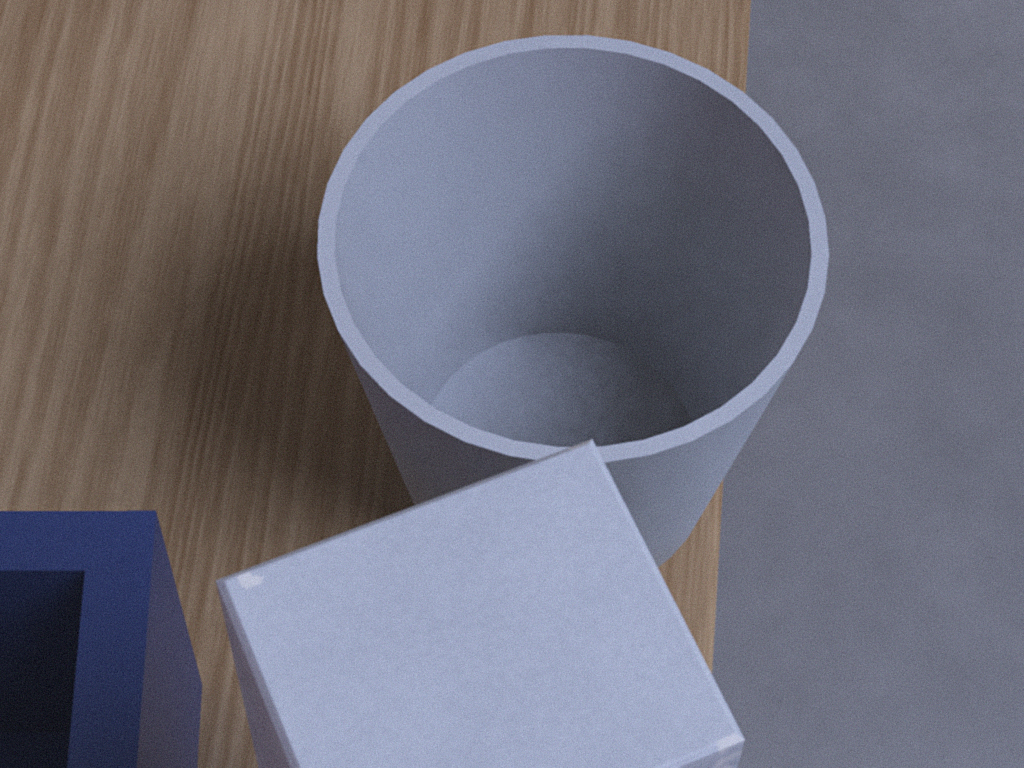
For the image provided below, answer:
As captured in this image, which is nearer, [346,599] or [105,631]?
[346,599]

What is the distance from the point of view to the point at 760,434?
1.373 m

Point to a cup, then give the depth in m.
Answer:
[572, 269], 0.473 m

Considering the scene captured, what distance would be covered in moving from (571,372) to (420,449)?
83 mm

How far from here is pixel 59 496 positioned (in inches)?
18.60

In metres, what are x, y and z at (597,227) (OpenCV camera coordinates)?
(0.017, -0.031, 0.463)

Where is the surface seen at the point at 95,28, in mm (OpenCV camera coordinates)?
(-95, -81, 532)

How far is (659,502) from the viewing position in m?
0.415

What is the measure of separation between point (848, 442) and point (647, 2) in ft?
2.815

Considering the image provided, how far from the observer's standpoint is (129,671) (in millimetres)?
373

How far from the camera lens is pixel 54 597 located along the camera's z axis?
0.391m

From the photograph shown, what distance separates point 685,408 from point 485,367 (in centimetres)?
4.2

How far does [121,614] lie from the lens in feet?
1.240

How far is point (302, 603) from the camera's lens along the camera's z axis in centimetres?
24.6

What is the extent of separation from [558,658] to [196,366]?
10.12 inches

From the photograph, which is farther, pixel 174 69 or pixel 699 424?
pixel 174 69

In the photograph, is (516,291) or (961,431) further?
(961,431)

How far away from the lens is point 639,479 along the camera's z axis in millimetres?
396
